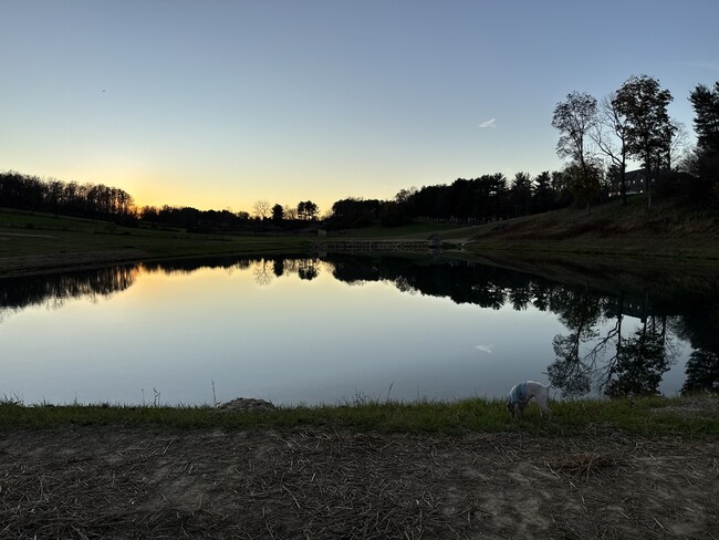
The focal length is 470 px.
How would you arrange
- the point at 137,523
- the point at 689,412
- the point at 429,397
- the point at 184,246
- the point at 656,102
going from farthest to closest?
the point at 184,246 → the point at 656,102 → the point at 429,397 → the point at 689,412 → the point at 137,523

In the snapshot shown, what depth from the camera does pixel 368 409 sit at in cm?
782

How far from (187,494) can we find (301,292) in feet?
87.3

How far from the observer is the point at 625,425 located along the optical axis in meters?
6.76

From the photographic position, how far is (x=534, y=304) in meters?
24.0

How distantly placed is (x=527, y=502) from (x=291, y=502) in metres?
2.36

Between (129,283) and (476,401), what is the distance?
32.2 metres

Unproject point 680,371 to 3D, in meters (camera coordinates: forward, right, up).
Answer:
(12.69, 8.70, -2.74)

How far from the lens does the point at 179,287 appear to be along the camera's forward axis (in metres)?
33.2

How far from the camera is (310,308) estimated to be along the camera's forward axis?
2456 cm

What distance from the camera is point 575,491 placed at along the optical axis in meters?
4.89

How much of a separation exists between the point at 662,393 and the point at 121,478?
11.2 m

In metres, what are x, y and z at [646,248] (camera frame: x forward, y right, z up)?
(45.78, 28.06, 2.11)

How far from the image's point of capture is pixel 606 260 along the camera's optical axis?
4384cm

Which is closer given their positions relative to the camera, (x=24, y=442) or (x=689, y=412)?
(x=24, y=442)

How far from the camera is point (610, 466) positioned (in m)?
5.43

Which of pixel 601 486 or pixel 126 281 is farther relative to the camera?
pixel 126 281

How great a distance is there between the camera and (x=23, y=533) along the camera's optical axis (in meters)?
4.10

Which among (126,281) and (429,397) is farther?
(126,281)

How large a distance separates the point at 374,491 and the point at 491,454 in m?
1.77

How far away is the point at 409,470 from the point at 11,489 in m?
4.26

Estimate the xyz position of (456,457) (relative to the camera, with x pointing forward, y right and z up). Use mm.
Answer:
(5754, 1189, -2303)

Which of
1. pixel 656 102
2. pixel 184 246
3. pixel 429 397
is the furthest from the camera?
pixel 184 246
